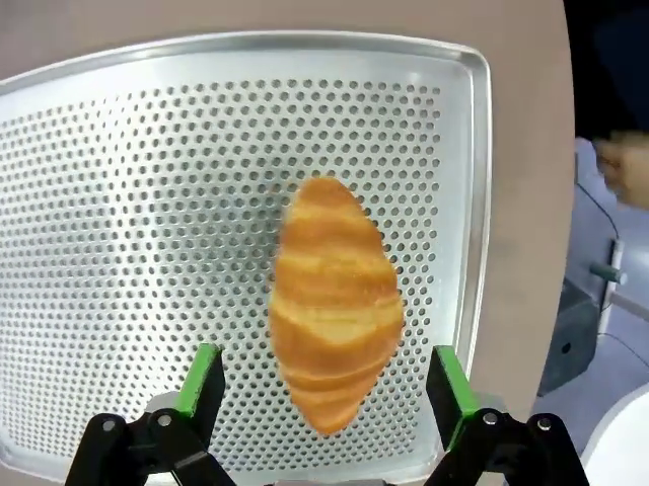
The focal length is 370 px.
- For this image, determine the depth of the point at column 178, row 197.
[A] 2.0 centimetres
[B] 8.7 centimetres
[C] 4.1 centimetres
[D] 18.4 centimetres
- [D] 18.4 centimetres
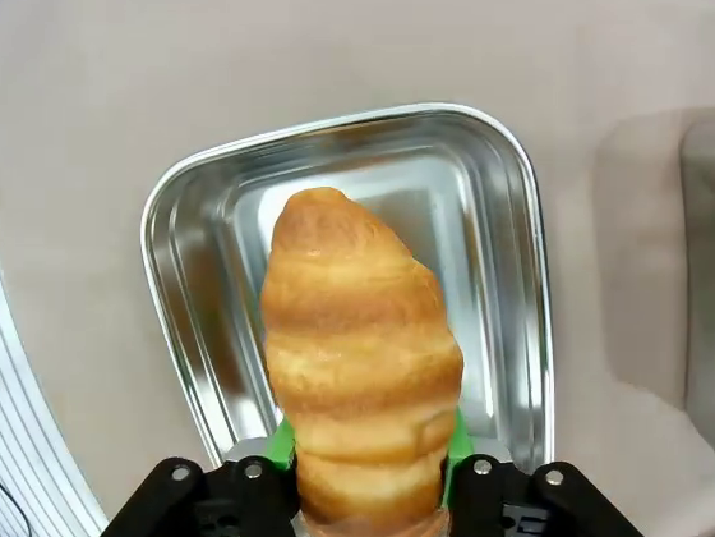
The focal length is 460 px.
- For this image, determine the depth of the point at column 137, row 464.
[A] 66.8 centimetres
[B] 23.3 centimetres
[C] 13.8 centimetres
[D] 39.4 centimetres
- [B] 23.3 centimetres
